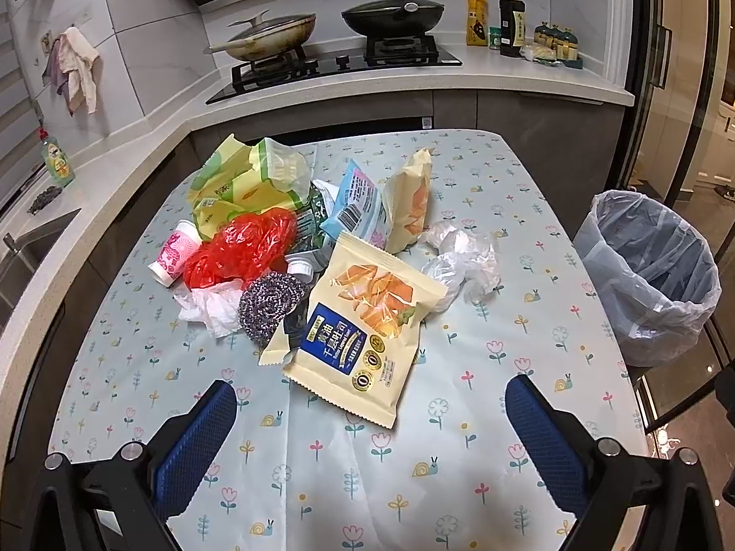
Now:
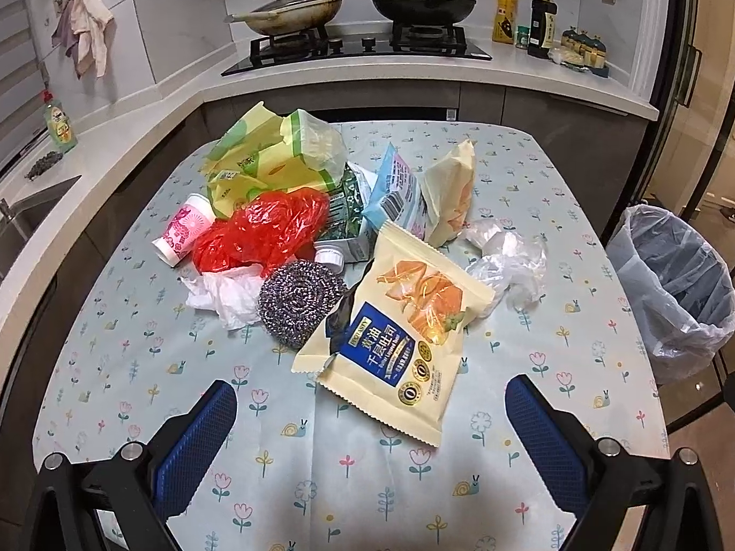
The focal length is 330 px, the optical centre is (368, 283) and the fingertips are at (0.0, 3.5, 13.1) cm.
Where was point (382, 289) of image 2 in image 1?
[335, 291]
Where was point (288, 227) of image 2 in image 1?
[260, 244]
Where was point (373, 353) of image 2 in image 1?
[327, 346]
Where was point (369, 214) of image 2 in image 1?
[328, 227]
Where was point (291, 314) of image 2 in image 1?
[265, 319]
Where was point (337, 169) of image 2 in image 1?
[303, 189]
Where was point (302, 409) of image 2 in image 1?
[279, 402]
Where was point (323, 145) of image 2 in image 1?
[288, 169]
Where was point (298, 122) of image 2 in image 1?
[264, 150]
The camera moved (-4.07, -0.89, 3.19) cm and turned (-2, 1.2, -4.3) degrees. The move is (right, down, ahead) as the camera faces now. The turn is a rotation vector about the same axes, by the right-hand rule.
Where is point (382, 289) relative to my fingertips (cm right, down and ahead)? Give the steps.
In image 1: (335, 291)
Lens distortion: small
Corrected for the turn = (335, 291) rotated by (2, -1.2, 4.3) degrees = (328, 277)
Parallax in x = 328 − 382 = -54 px
Pixels from centre = 328 − 368 = -40 px
Depth = (focal length × move right − pixels from centre × move ahead) / parallax = (330 × (-4.07) − (-40) × 3.19) / (-54) = (-1343.1 − (-127.6)) / (-54) = -1215.5 / (-54) = 22.5 cm
Right of the camera = (x − centre x) × depth / focal length = (382 − 368) × 22.5 / 330 = 1.0 cm
Down from the camera = (y − centre y) × depth / focal length = (289 − 283) × 22.5 / 330 = 0.4 cm
From the fingertips = (right, down, depth) − fingertips = (1.0, 0.4, 22.5) − (0.0, 3.5, 13.1) = (1.0, -3.1, 9.4) cm
Would closing now pinch that exact spot? no
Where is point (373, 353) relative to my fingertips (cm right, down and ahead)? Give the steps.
In image 1: (327, 346)
Lens distortion: small
Corrected for the turn = (327, 346) rotated by (2, -1.2, 4.3) degrees = (316, 331)
Parallax in x = 316 − 373 = -57 px
Pixels from centre = 316 − 368 = -52 px
Depth = (focal length × move right − pixels from centre × move ahead) / parallax = (330 × (-4.07) − (-52) × 3.19) / (-57) = (-1343.1 − (-165.88)) / (-57) = -1177.22 / (-57) = 20.7 cm
Right of the camera = (x − centre x) × depth / focal length = (373 − 368) × 20.7 / 330 = 0.3 cm
Down from the camera = (y − centre y) × depth / focal length = (353 − 283) × 20.7 / 330 = 4.4 cm
From the fingertips = (right, down, depth) − fingertips = (0.3, 4.4, 20.7) − (0.0, 3.5, 13.1) = (0.3, 0.9, 7.6) cm
Would closing now pinch that exact spot? no
